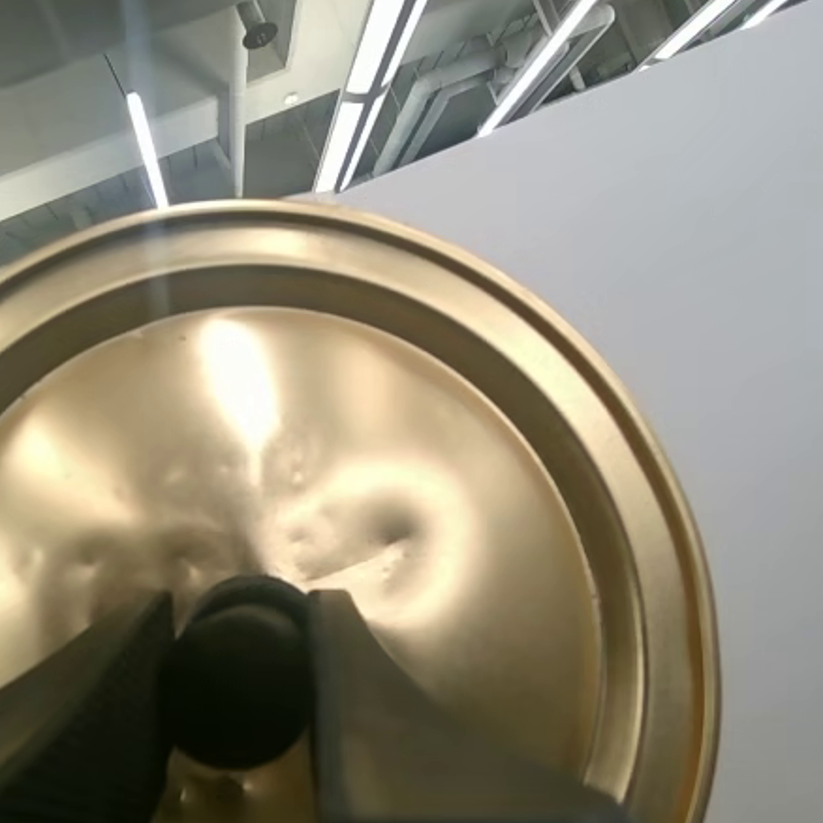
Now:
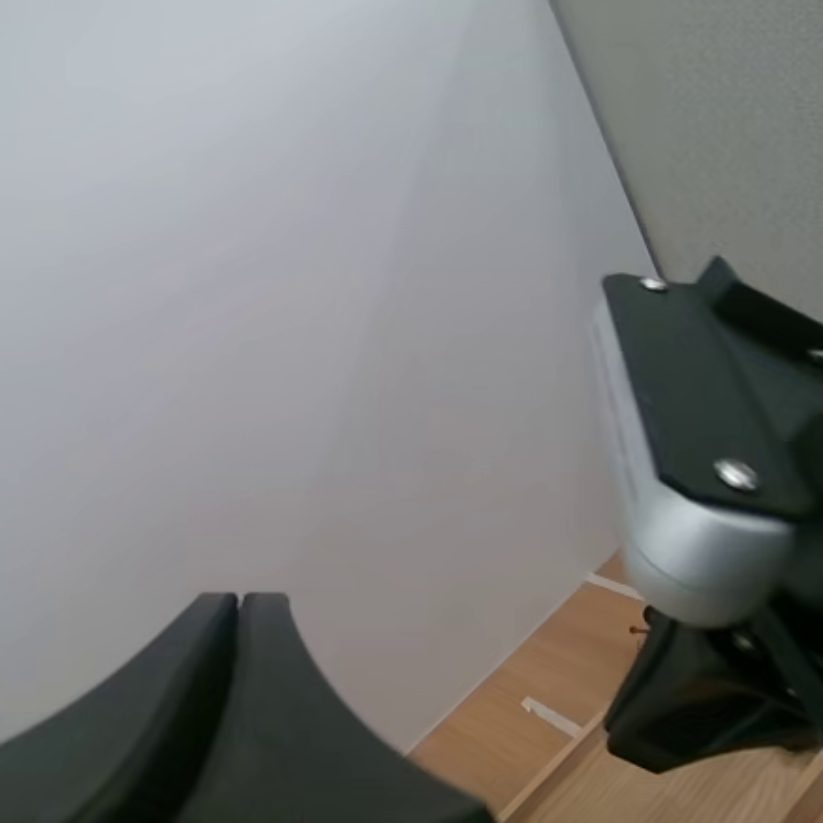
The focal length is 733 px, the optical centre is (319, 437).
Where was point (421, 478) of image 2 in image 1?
out of view
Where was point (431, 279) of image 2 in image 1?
out of view
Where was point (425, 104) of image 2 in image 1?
out of view
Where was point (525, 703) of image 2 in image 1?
out of view
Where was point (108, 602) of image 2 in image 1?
out of view
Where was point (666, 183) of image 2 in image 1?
out of view
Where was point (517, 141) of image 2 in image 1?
out of view
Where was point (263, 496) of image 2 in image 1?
out of view
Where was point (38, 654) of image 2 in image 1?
out of view
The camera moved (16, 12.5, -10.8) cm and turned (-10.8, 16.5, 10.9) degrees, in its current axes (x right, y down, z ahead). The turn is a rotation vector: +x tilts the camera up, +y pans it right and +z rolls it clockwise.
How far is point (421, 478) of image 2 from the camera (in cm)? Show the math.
Match in image 1: out of view, so can't triangulate
Depth by eye ≈ 71.9 cm
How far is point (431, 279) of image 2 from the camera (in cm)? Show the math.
Match in image 1: out of view, so can't triangulate
Depth by eye ≈ 71.5 cm
